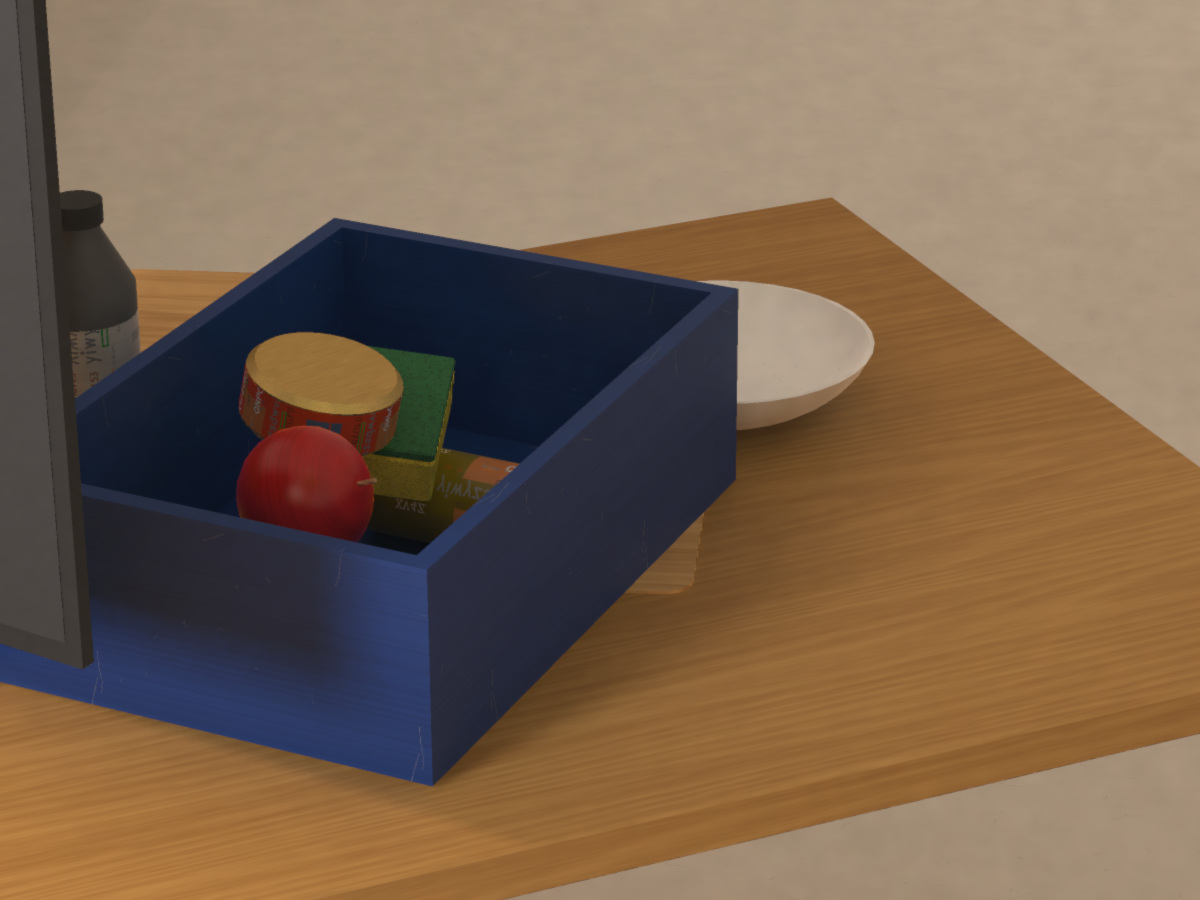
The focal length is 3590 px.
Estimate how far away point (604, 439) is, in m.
1.887
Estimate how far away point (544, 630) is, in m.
1.860
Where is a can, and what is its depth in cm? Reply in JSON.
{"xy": [321, 389], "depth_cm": 189.7}
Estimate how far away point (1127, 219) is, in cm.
447.1
